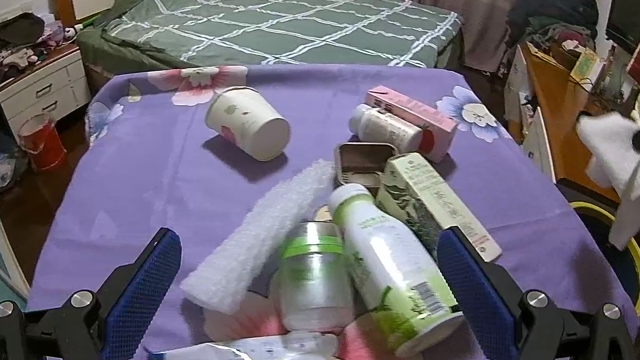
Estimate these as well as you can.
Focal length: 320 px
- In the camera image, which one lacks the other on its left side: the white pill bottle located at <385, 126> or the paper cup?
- the paper cup
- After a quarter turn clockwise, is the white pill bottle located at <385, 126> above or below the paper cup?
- below
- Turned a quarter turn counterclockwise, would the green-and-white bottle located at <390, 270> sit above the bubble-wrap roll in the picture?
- yes
